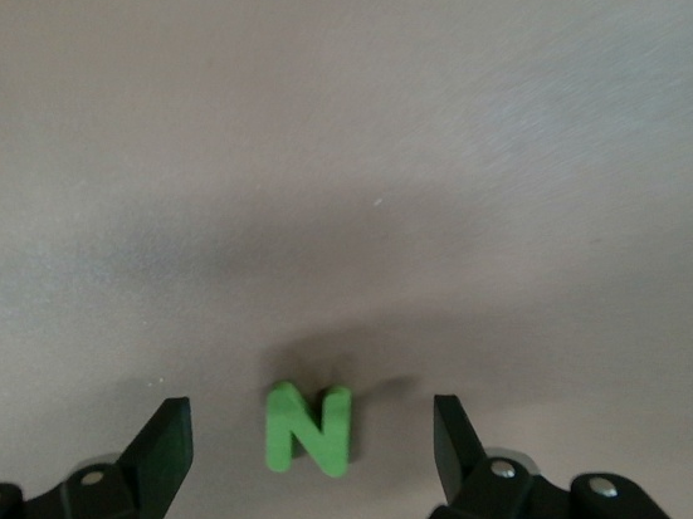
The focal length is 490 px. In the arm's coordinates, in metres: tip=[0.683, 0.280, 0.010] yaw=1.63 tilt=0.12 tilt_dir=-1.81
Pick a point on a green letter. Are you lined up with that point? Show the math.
Green letter: pixel (292, 421)
Where the gripper would land: (318, 394)
Error right in the picture ≈ -0.008 m
Error up in the picture ≈ -0.008 m
Picture right, in the arm's axes = (cos(yaw), sin(yaw)) = (cos(1.63), sin(1.63)) = (-0.059, 0.998)
Picture up, in the arm's axes = (-sin(yaw), cos(yaw)) = (-0.998, -0.059)
Move = error right × picture right + error up × picture up = -0.008 × (-0.059, 0.998) + (-0.008) × (-0.998, -0.059) = (0.008, -0.008) m
Goal = tip + move = (0.683, 0.280) + (0.008, -0.008) = (0.691, 0.272) m
Length of the move = √(0.008² + (-0.008)²) = 0.011 m
Lined up (within 0.02 m)? 0.011 < 0.02, so yes
